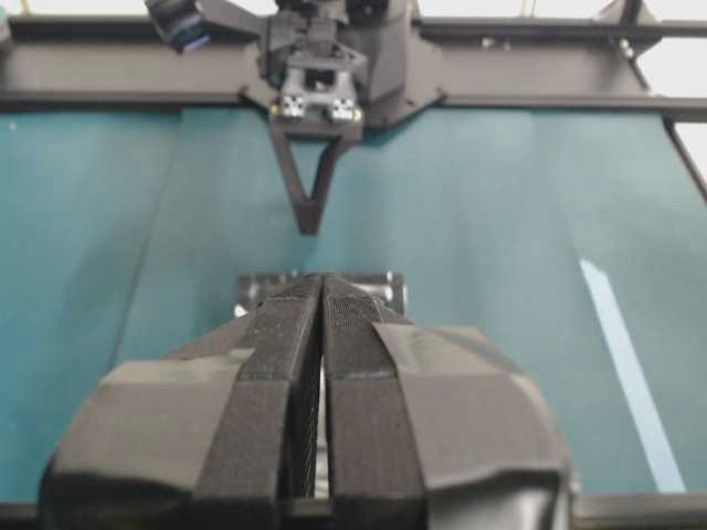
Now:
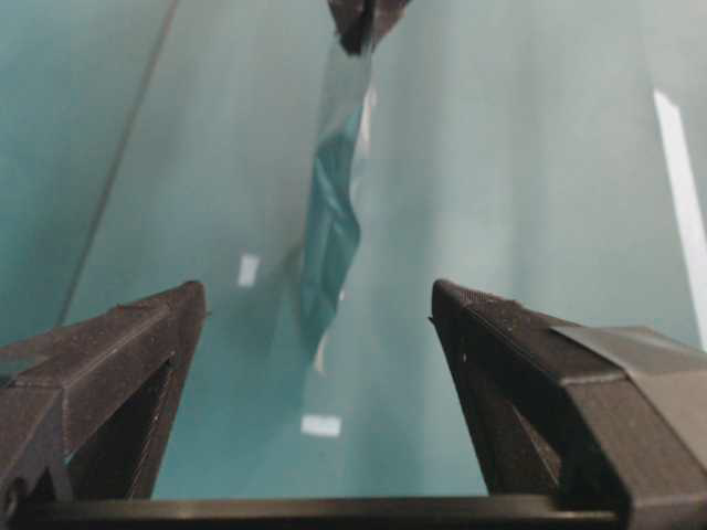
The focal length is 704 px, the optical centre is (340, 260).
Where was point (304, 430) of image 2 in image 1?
out of view
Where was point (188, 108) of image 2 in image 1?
[158, 343]
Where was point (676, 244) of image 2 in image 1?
[623, 404]
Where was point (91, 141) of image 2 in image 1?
[70, 388]
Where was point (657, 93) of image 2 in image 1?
[583, 262]
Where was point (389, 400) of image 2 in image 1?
out of view
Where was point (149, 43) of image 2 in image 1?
[119, 287]
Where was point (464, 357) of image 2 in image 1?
on the gripper
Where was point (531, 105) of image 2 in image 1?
[470, 291]
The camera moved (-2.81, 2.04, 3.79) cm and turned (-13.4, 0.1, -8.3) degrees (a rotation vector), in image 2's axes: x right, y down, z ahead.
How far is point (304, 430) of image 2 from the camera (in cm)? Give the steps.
Same point in image 1: out of view, so can't triangulate
Depth ≈ 32.8 cm
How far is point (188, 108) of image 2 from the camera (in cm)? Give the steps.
Same point in image 1: (158, 343)
Lens distortion: small
With the camera's turn undone = (158, 343) rotated by (13.4, -0.1, 8.3) degrees = (158, 151)
Shift in y = 151 - 108 = 43 px
Pixels from centre = 151 - 260 = -109 px
Depth = (focal length × move down - pixels from centre × move ahead) / shift = (704 × 2.04 - (-109) × 3.79) / 43 = (1436.16 - (-413.11)) / 43 = 1849.27 / 43 = 43.0 cm
